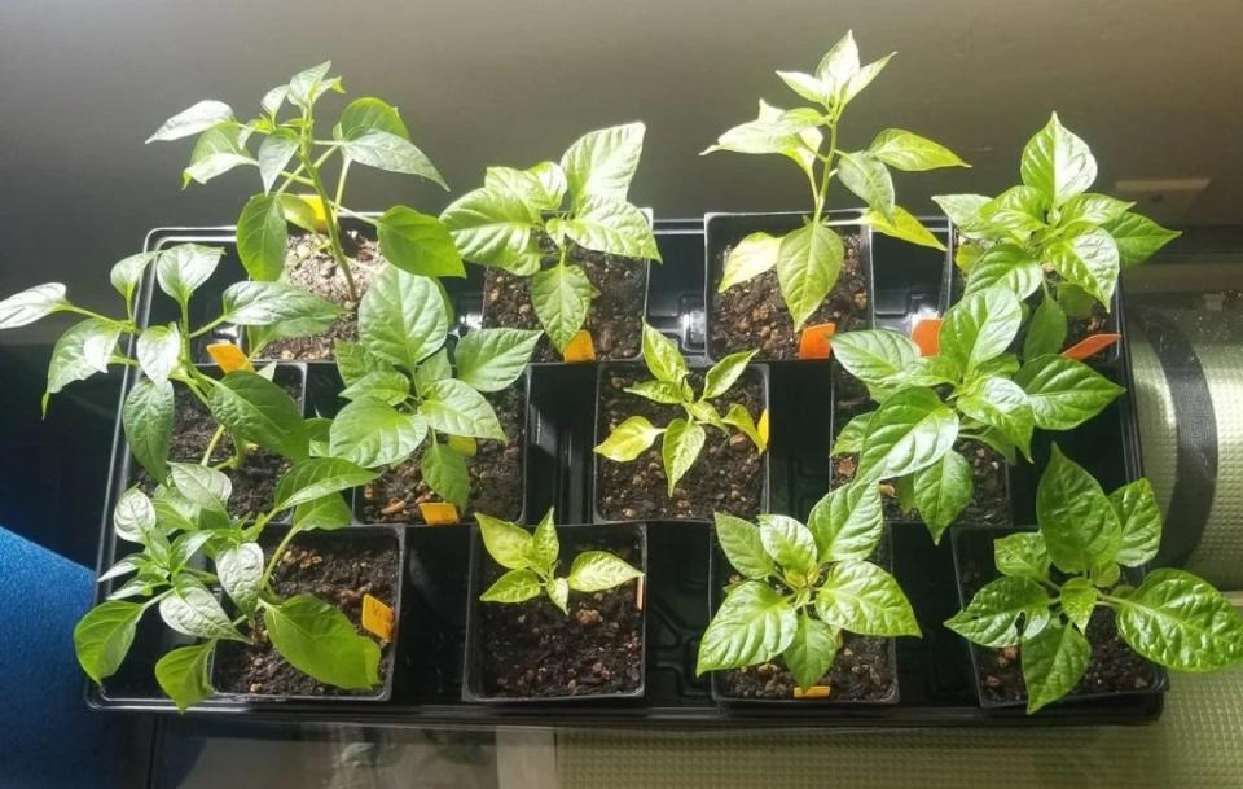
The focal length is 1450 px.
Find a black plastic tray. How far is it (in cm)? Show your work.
Pixel: (670, 553)
Endpoints: (102, 561), (1136, 476)
Apparent span = √((1136 - 102)² + (561 - 476)²) = 1037 px
Real span ≈ 54.0 cm
Distance = focal length × real span / apparent span = 1450 × 54.0 / 1037 = 75.5 cm
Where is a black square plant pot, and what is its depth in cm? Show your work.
Pixel: (984, 573)
Endpoints: (951, 537), (1158, 695)
Apparent span = √((1158 - 951)² + (695 - 537)²) = 260 px
Real span ≈ 12.9 cm
Distance = focal length × real span / apparent span = 1450 × 12.9 / 260 = 71.9 cm
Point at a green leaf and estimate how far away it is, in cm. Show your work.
Pixel: (1075, 516)
Endpoints: (1053, 445), (1093, 566)
Apparent span = √((1093 - 1053)² + (566 - 445)²) = 127 px
Real span ≈ 5.7 cm
Distance = focal length × real span / apparent span = 1450 × 5.7 / 127 = 65.1 cm
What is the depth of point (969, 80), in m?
0.881
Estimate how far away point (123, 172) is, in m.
0.951
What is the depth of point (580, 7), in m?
0.835
